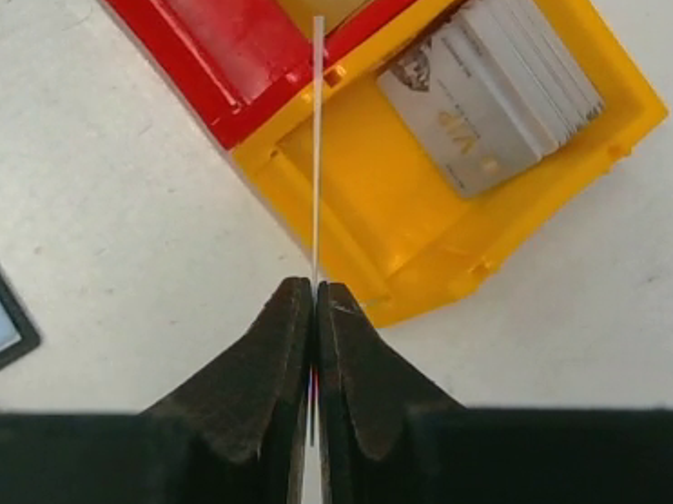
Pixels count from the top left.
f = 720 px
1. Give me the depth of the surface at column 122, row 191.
15.1 in
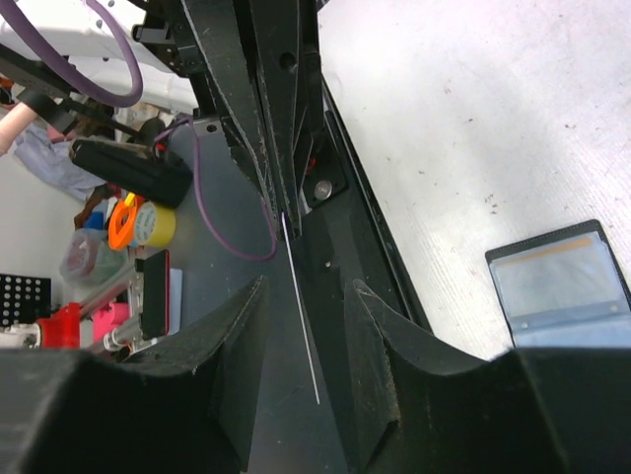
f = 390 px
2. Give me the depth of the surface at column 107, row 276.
91.1 in
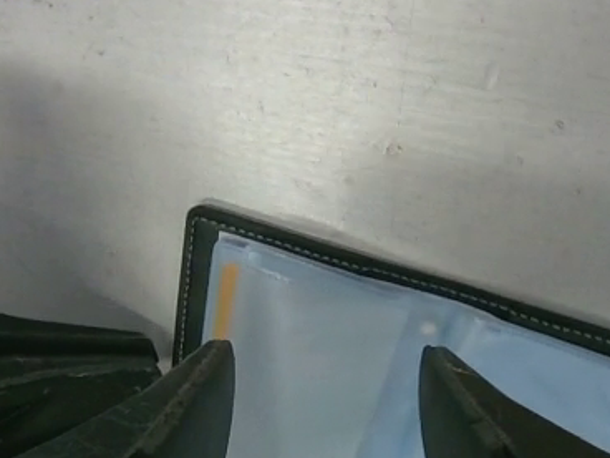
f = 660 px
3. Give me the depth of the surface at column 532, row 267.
7.1 in
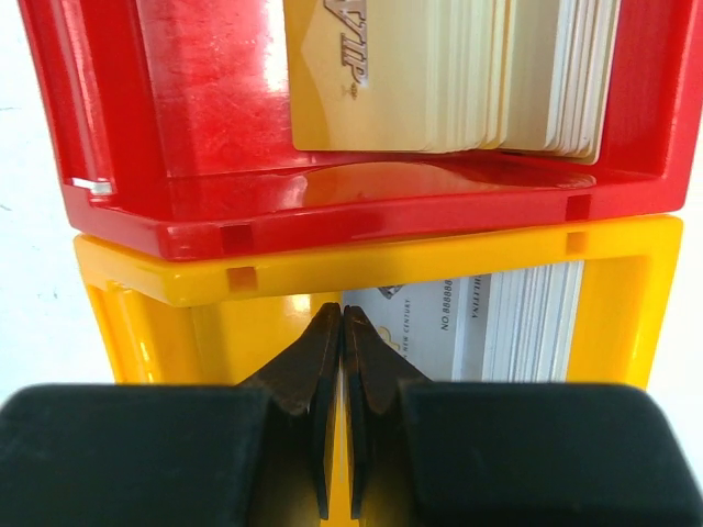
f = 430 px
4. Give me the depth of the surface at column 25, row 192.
6.3 in
